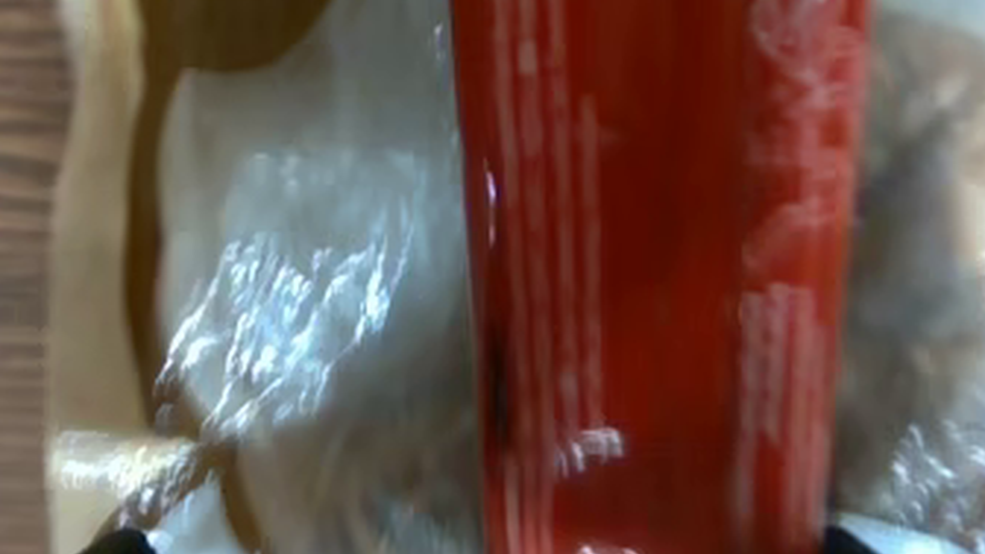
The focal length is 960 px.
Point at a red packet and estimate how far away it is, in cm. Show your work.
Pixel: (658, 115)
Edges: (473, 243), (842, 243)
Apparent span = 842 − 473 = 369 px
True span ≈ 2.7 cm
Depth = focal length × true span ÷ apparent span = 960 × 2.7 ÷ 369 = 7.0 cm
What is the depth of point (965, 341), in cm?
8.6
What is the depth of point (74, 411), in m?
0.106
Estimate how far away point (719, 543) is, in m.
0.077
